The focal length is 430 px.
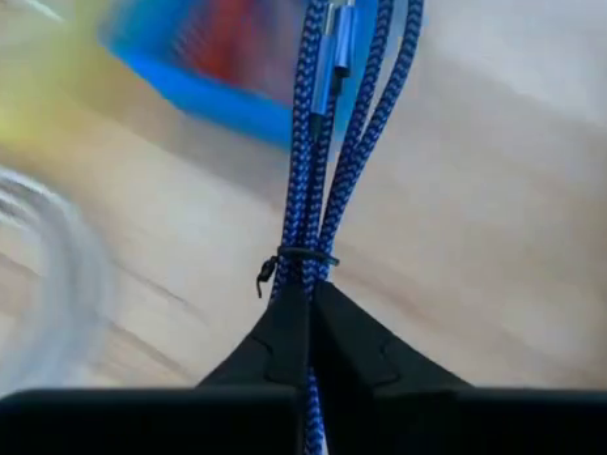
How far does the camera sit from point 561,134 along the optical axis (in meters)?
0.266

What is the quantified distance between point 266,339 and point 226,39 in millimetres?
203

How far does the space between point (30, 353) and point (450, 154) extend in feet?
0.825

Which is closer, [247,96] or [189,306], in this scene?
[247,96]

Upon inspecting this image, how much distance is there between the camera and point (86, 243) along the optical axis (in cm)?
21.8

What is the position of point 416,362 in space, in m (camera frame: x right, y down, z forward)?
(0.017, 0.021, 0.067)

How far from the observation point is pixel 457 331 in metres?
0.230

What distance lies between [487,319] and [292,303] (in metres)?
0.178

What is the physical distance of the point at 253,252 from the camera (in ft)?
0.747

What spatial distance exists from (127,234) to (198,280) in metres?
0.046

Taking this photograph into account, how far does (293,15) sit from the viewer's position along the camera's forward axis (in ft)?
0.805

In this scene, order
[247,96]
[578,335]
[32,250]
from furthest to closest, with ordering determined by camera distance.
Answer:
[578,335] > [32,250] > [247,96]

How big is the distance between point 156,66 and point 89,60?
0.087 metres

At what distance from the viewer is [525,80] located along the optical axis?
0.894ft

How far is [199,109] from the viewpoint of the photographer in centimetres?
22.7

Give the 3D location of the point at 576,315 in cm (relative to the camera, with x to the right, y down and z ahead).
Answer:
(14.6, 4.8, 24.0)

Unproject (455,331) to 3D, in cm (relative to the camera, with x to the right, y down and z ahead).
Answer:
(8.0, 5.5, 23.0)

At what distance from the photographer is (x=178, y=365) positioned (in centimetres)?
21.0

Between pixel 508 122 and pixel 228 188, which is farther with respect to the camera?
pixel 508 122

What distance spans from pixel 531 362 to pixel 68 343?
239 mm

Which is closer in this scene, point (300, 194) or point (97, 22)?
point (300, 194)

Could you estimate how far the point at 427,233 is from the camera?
0.241 m

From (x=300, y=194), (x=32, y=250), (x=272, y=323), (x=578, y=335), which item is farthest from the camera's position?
(x=578, y=335)
